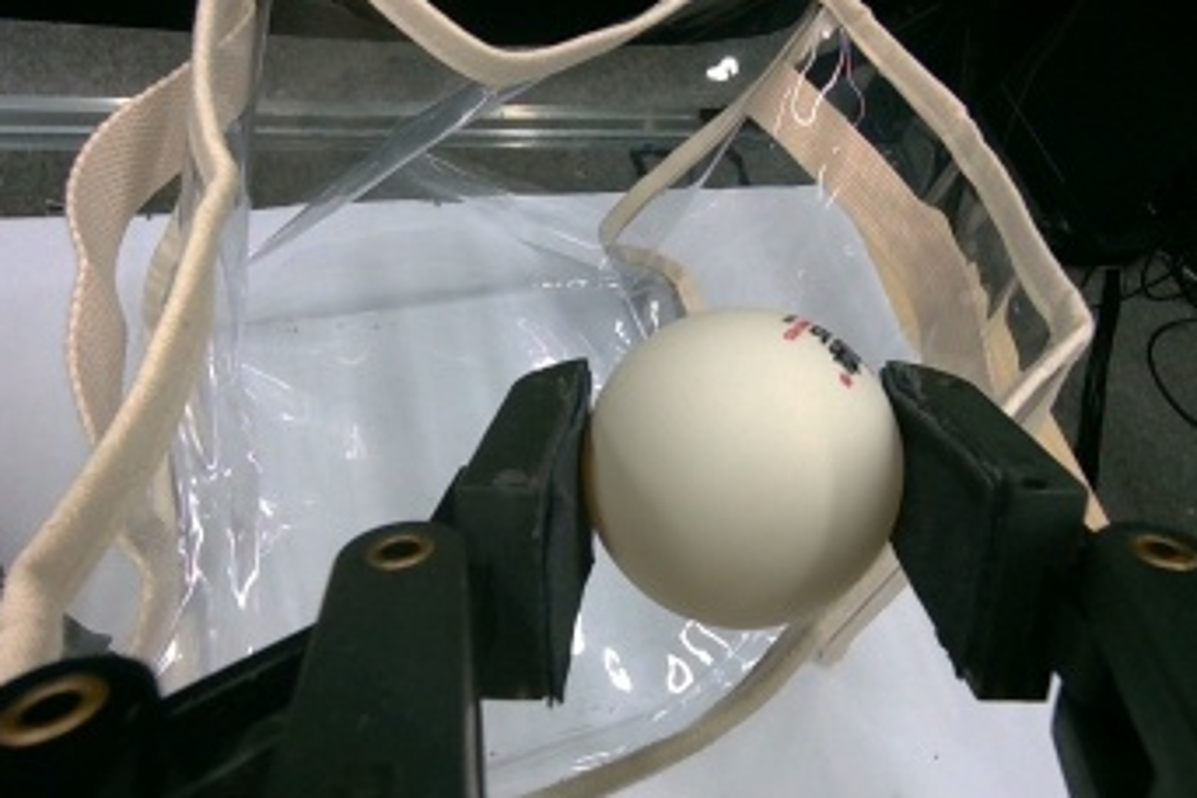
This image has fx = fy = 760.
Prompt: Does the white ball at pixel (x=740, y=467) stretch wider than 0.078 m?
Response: No

